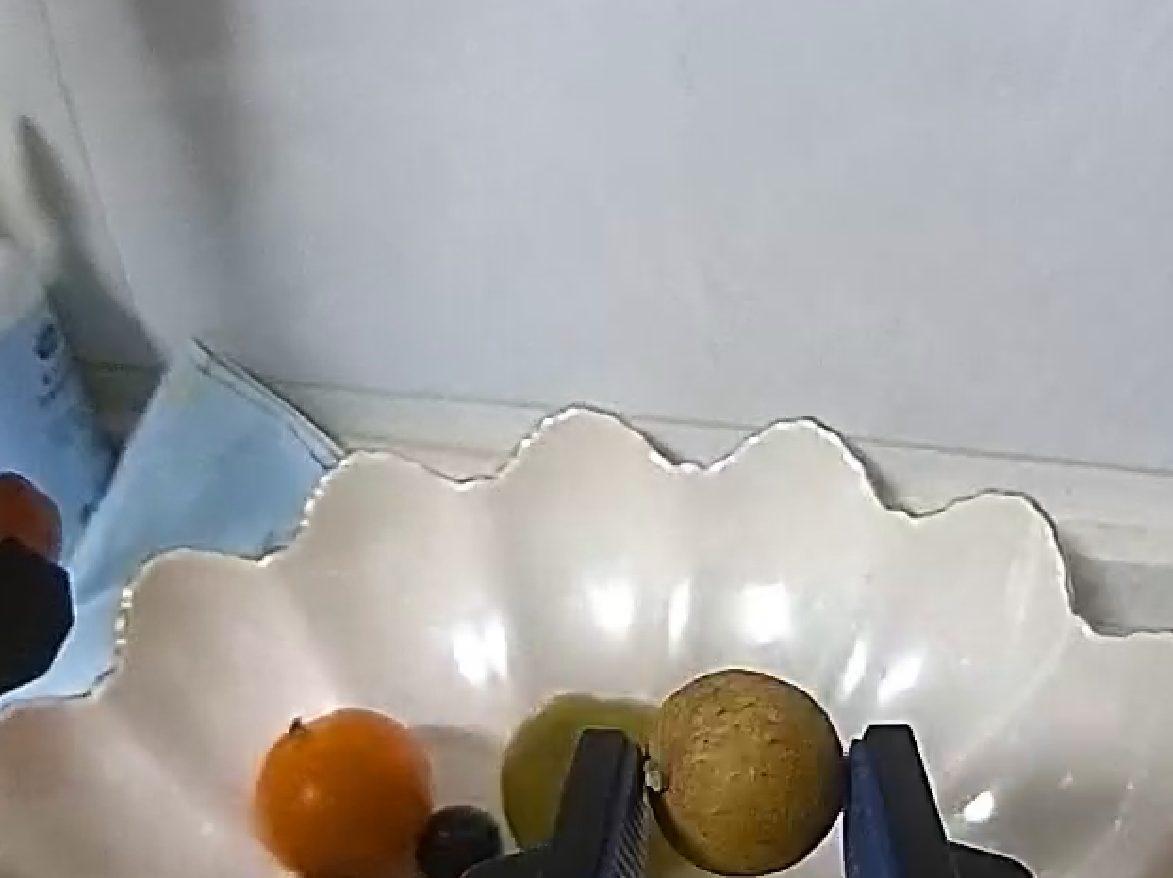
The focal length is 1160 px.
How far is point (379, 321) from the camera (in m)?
0.34
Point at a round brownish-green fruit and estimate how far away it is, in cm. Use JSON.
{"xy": [742, 745], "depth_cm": 11.3}
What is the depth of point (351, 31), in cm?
28.7
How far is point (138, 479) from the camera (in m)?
0.36
